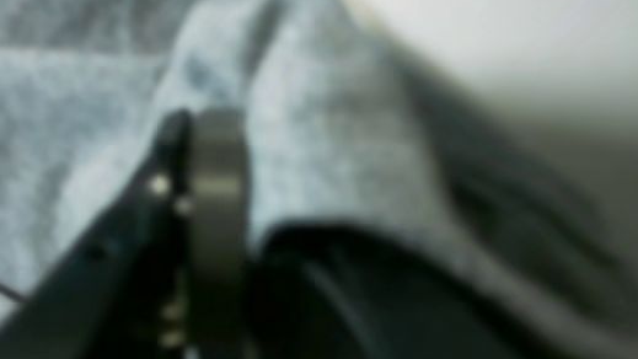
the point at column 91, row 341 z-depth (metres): 0.067
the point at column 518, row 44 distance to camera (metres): 0.200
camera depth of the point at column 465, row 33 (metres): 0.205
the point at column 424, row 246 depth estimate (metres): 0.087
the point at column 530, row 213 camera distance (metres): 0.169
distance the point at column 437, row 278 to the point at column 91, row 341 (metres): 0.042
